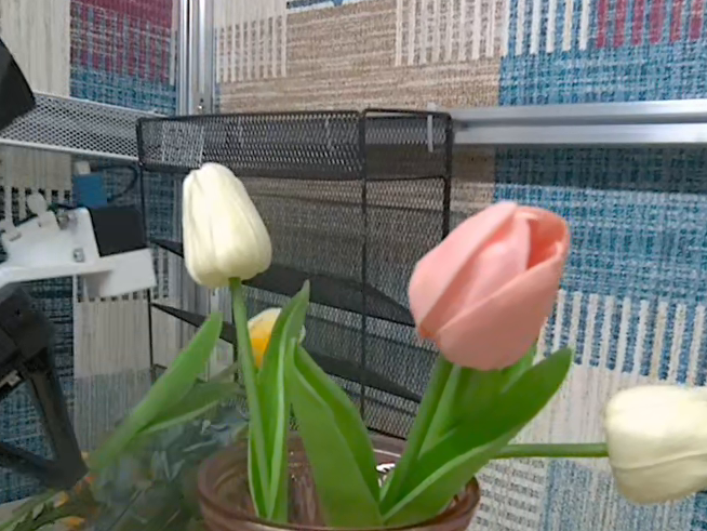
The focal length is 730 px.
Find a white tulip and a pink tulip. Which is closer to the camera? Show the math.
White tulip: at (674, 434), depth ≈ 22.4 cm
Pink tulip: at (487, 280), depth ≈ 17.2 cm
Comparison: 17.2 < 22.4
Closer to the camera: pink tulip
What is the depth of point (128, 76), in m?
0.865
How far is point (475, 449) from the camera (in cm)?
21.9
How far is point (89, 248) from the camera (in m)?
0.381
